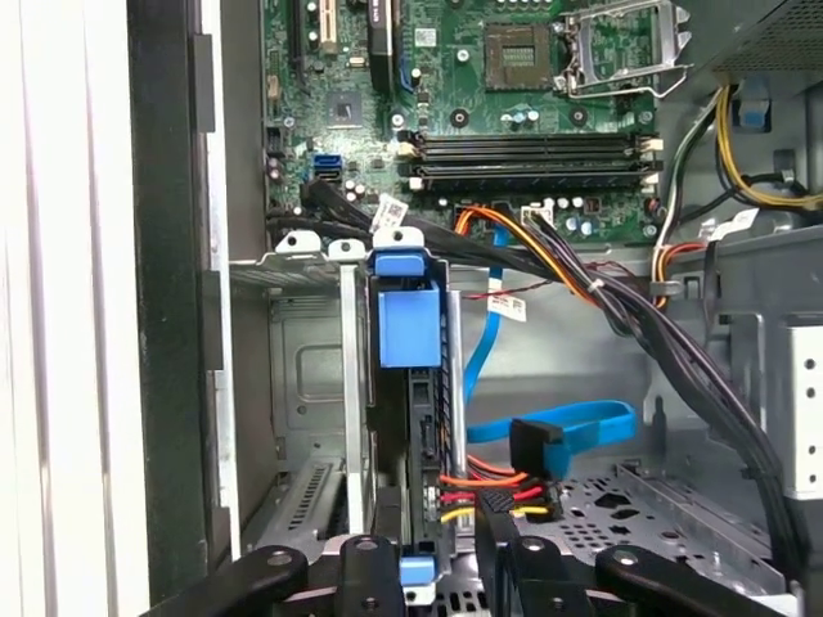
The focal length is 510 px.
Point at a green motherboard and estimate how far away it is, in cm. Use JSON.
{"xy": [479, 63], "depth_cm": 31.9}
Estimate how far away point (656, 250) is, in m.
0.312
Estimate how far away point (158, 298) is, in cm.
15.6
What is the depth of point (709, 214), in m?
0.333
